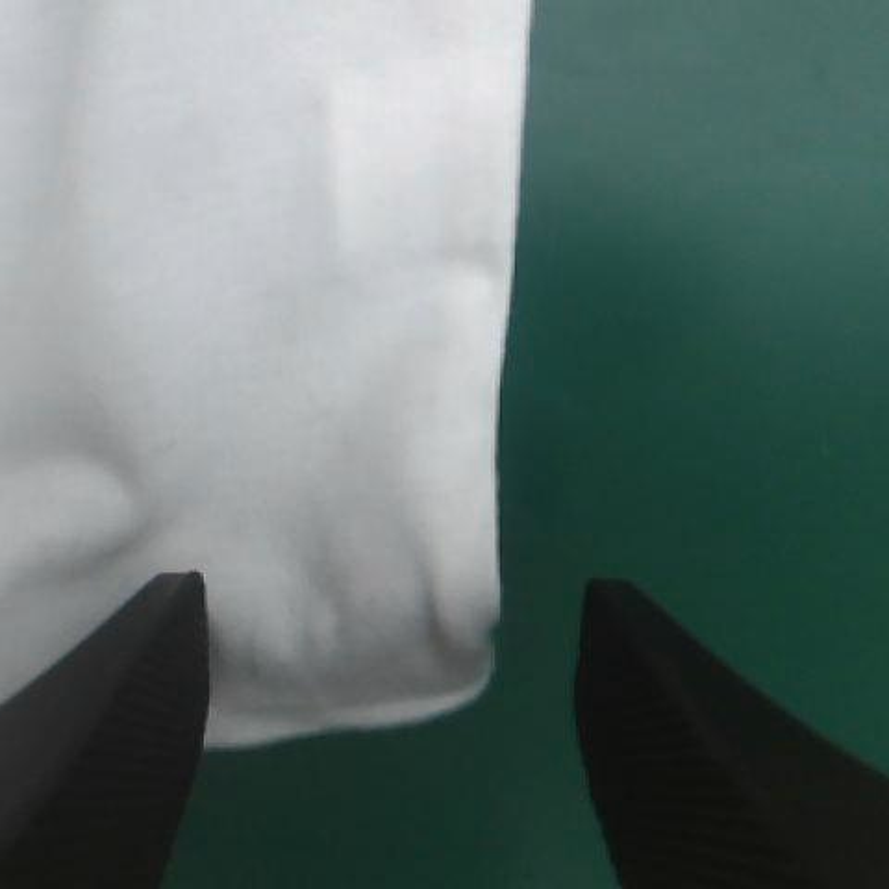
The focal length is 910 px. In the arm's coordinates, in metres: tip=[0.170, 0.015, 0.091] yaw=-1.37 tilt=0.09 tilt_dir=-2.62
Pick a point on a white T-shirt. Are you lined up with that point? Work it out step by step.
White T-shirt: at (152, 269)
Where the gripper would land: (390, 589)
Error right in the picture ≈ -0.032 m
Error up in the picture ≈ 0.045 m
Picture right, in the arm's axes = (cos(yaw), sin(yaw)) = (cos(-1.37), sin(-1.37)) = (0.199, -0.980)
Picture up, in the arm's axes = (-sin(yaw), cos(yaw)) = (0.980, 0.199)
Move = error right × picture right + error up × picture up = -0.032 × (0.199, -0.980) + 0.045 × (0.980, 0.199) = (0.038, 0.040) m
New position = tip + move = (0.170, 0.015) + (0.038, 0.040) = (0.208, 0.055) m
Length of the move = √(0.038² + 0.040²) = 0.055 m
Lined up (within 0.02 m)? 0.055 ≥ 0.02, so no
